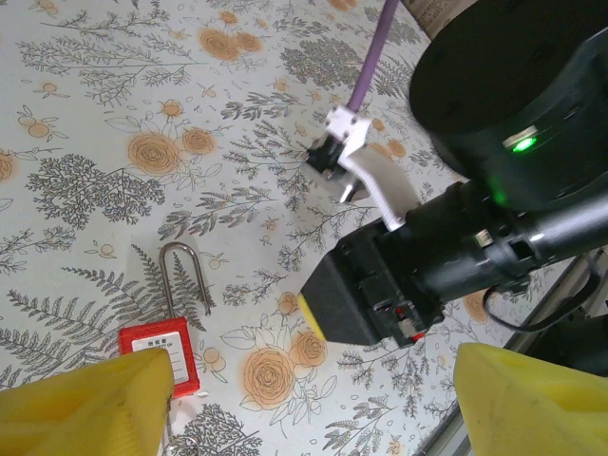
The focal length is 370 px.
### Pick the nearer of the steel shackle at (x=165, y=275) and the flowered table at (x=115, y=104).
The steel shackle

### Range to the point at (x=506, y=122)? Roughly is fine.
11 centimeters

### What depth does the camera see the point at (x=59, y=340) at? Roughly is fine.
21 centimeters

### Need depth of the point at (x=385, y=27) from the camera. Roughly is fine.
19 centimeters

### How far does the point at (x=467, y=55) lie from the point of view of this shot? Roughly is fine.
12 centimeters

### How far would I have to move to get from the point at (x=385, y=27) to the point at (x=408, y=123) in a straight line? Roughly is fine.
35 centimeters

